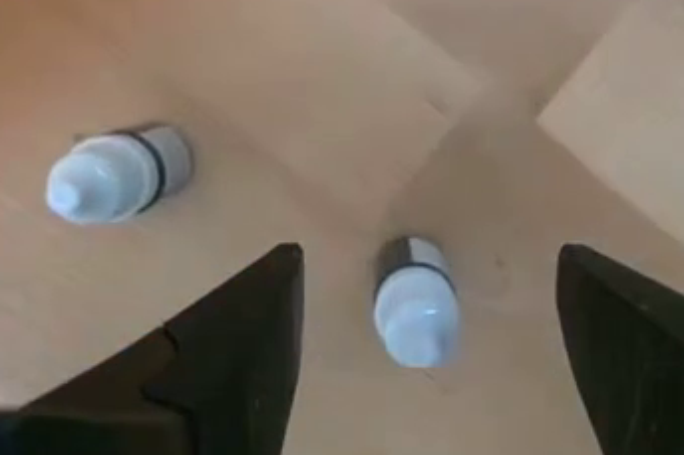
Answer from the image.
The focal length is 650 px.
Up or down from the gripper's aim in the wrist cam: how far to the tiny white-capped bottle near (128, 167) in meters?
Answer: up by 0.012 m
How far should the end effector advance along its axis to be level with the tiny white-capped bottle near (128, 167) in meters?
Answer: 0.022 m
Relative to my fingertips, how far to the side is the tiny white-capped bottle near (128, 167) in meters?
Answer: left by 0.061 m
